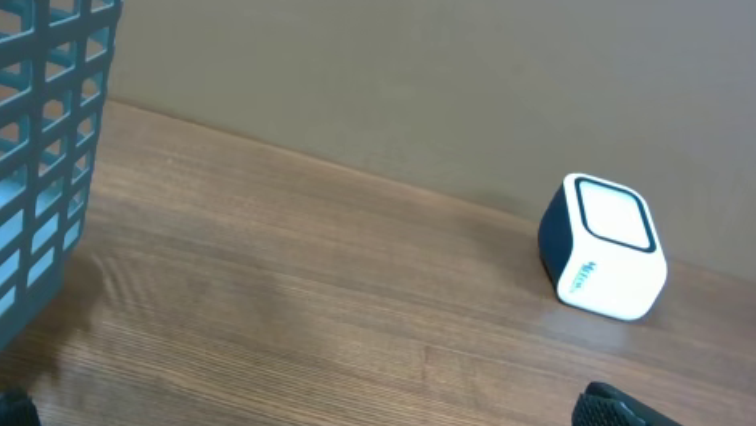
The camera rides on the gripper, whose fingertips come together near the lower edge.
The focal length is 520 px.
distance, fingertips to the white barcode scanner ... 44.2 centimetres
